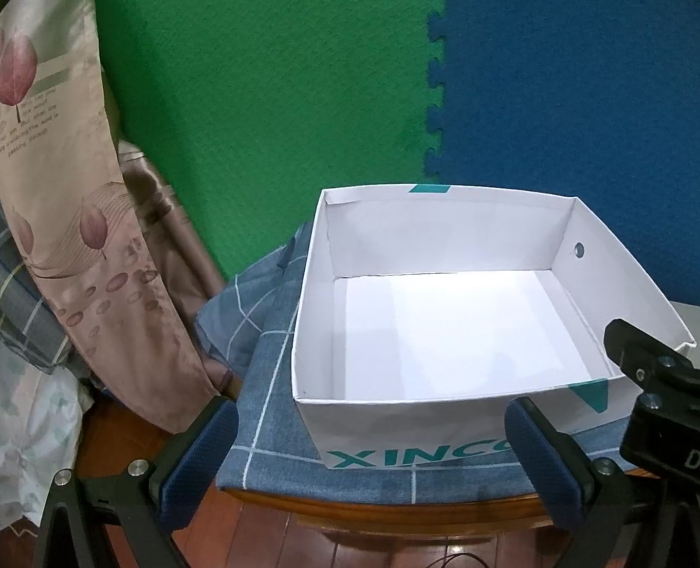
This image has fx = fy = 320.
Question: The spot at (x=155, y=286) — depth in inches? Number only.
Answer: 20.0

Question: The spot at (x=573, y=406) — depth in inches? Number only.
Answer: 5.8

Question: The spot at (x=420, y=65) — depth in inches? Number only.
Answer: 14.3

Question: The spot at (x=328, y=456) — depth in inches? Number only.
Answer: 7.4

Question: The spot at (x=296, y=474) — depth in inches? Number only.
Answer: 7.9

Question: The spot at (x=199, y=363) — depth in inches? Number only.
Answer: 22.0

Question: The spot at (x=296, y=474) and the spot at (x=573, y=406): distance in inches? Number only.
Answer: 7.7

